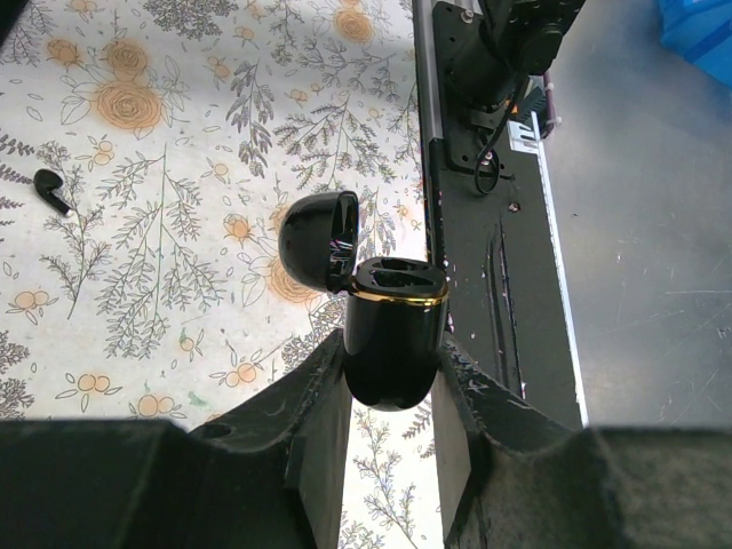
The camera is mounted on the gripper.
delta depth the surface at <422, 420> vs the surface at <627, 495>?
about 13 inches
delta depth the surface at <638, 216> vs the surface at <477, 421>?
about 17 inches
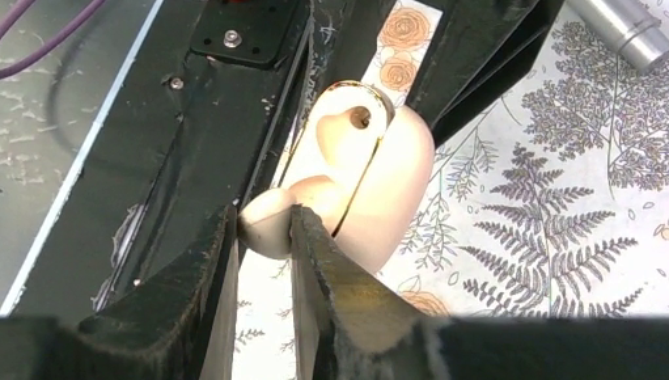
delta depth the surface at <266, 32> vs the surface at <314, 161>?
about 10 inches
delta depth the surface at <625, 153> vs the surface at <160, 375>?
about 13 inches
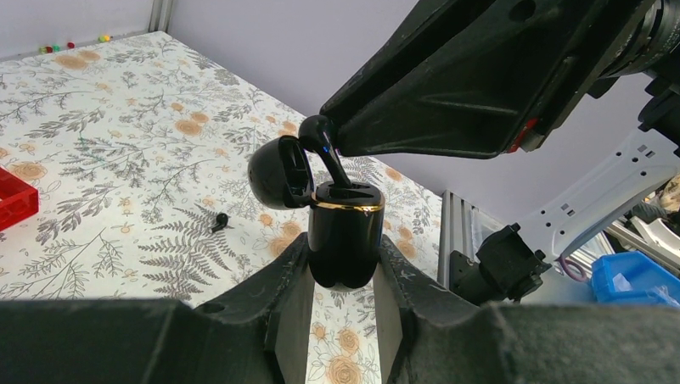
delta depth the surface at <609, 294> vs the surface at <584, 76>?
about 23 inches
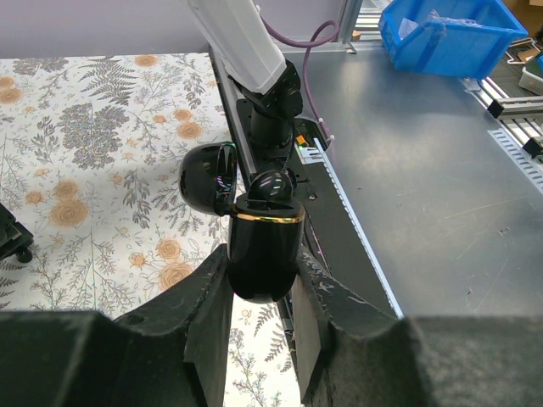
delta depth the surface at <346, 61> vs the surface at <390, 214>?
about 10 inches
